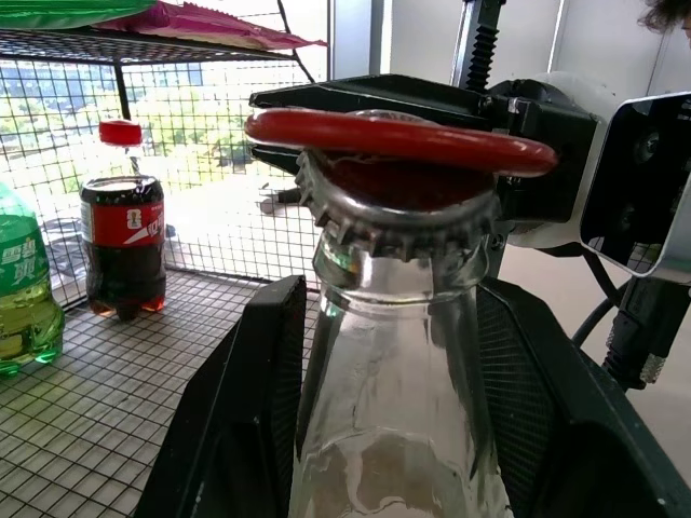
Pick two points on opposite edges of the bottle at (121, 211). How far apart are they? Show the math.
Actual size ≈ 15.7 cm
Edges: (119, 120), (125, 319)
Size in the image = √((125 − 119)² + (319 − 120)²) = 199 px
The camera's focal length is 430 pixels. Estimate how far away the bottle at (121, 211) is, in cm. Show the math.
Distance from the camera = focal length × actual size / size in the image = 430 × 15.7 / 199 = 33.9 cm
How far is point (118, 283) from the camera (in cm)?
33.8
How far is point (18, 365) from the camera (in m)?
0.280
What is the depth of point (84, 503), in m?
0.199
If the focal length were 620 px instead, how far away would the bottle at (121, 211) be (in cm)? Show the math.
Distance from the camera = focal length × actual size / size in the image = 620 × 15.7 / 199 = 48.9 cm
